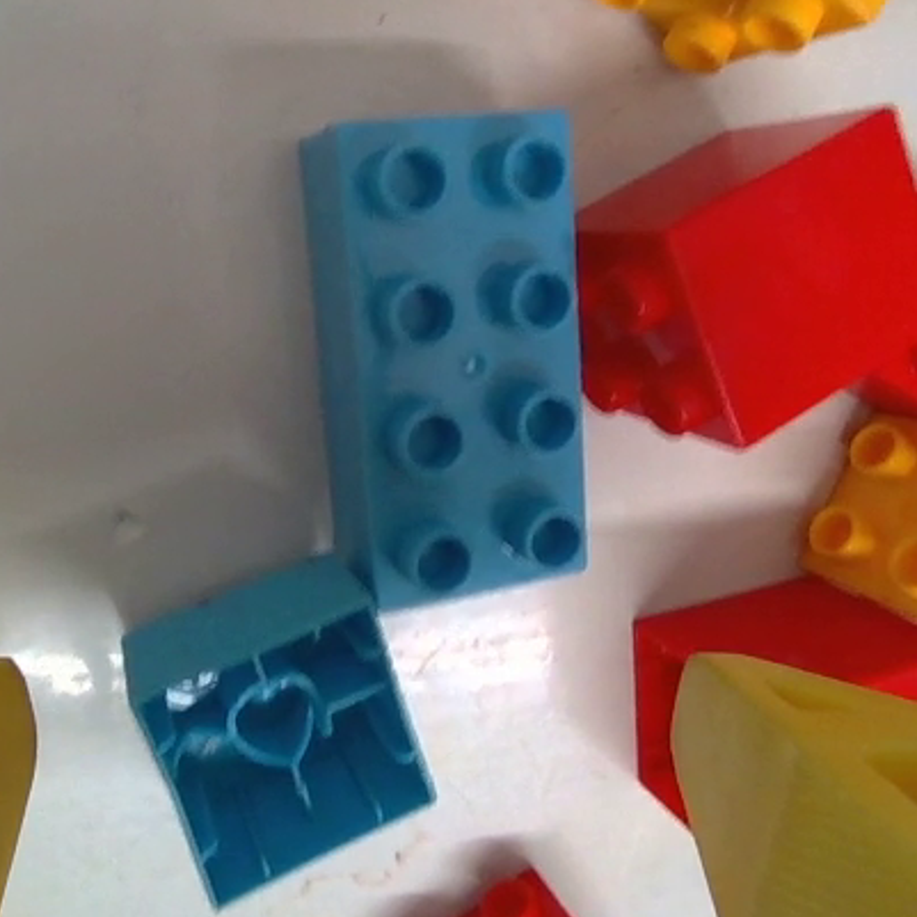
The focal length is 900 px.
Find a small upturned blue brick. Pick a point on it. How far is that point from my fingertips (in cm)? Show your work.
Where the fingertips would meet: at (352, 703), depth ~ 9.4 cm
Small upturned blue brick: at (275, 755), depth ~ 11.9 cm
Forward = object depth - fingertip depth = 11.9 - 9.4 = 2.5 cm
Right of the fingertips ~ -1.0 cm
Down from the fingertips ~ 1.7 cm
Distance = sqrt(forward**2 + right**2 + down**2) = sqrt(2.5**2 + (-1.0)**2 + 1.7**2) = 3.2 cm
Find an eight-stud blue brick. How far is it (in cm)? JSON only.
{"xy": [447, 360], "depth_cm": 11.4}
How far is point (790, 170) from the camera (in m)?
0.112
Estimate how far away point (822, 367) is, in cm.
11.7
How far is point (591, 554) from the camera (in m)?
0.148
